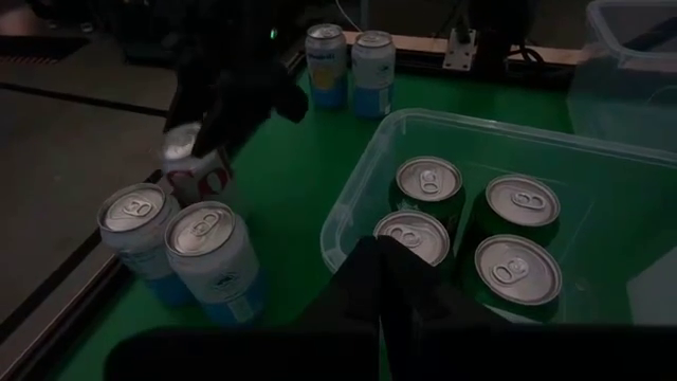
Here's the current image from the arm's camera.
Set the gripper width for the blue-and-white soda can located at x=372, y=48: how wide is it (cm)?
6.1 cm
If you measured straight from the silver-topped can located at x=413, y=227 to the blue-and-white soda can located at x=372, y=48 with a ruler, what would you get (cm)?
32.5 cm
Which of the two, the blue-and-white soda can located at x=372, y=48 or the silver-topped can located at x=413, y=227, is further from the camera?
The blue-and-white soda can
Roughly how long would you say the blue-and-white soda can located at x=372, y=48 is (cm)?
12.8 cm
